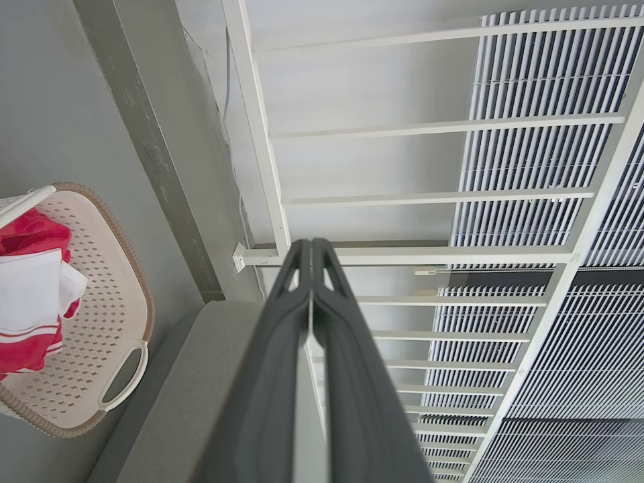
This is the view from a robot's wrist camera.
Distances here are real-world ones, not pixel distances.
Straight-line distance, the point at (202, 187) to the point at (566, 351)? Reply in plain English.
=> approx 1.398 meters
Straight-line distance, the point at (67, 66) to the point at (182, 377)? Reply in plain English.
=> approx 0.579 meters
Straight-line distance, the point at (338, 146) to the point at (33, 153)? Reply in plain English.
=> approx 0.776 meters
camera-to-point at (202, 187) minus camera-to-point at (67, 66)? Reply in plain English.
=> About 0.327 meters.
